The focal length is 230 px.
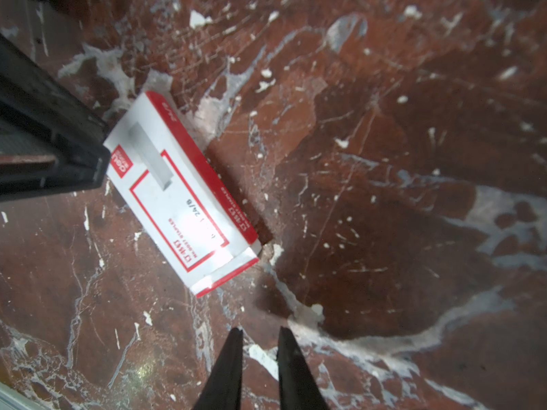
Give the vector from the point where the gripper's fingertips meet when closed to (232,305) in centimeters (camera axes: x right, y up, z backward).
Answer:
(-1.3, 0.4, -2.0)

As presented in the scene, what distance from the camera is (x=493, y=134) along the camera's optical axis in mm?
74

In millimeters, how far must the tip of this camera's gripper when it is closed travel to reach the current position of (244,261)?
30

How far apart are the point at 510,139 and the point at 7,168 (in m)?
0.154

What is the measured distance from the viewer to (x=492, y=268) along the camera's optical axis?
0.273 ft

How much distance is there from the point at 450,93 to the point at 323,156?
0.040m

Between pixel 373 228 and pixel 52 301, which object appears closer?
pixel 373 228

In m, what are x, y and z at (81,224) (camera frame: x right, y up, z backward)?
(-0.111, -0.010, -0.125)

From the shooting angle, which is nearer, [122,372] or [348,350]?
[348,350]

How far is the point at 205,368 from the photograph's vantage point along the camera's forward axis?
0.424 ft

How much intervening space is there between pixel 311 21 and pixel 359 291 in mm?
93

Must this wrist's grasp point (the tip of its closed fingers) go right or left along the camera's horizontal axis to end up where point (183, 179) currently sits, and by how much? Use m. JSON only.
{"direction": "left", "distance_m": 0.028}

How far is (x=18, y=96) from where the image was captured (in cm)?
5.9

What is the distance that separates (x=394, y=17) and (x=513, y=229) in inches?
2.84

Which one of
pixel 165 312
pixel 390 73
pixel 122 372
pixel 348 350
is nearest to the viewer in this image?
pixel 390 73

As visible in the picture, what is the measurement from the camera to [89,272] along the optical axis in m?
0.134

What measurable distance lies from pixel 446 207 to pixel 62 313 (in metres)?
0.229

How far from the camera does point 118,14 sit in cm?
9.0

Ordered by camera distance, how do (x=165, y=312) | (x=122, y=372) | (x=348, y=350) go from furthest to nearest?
(x=122, y=372)
(x=165, y=312)
(x=348, y=350)

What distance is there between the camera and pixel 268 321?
0.364 ft

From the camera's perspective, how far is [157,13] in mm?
86

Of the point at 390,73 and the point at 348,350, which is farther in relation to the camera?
the point at 348,350

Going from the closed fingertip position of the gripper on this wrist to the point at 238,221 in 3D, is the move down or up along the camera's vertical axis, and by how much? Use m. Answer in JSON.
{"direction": "up", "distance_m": 0.045}

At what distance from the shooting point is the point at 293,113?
0.085 m

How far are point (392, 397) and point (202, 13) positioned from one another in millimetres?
166

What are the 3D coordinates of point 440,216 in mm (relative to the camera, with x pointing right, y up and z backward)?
(56, -4, -83)

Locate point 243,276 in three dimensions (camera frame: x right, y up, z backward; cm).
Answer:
(-1.5, -3.2, -10.8)
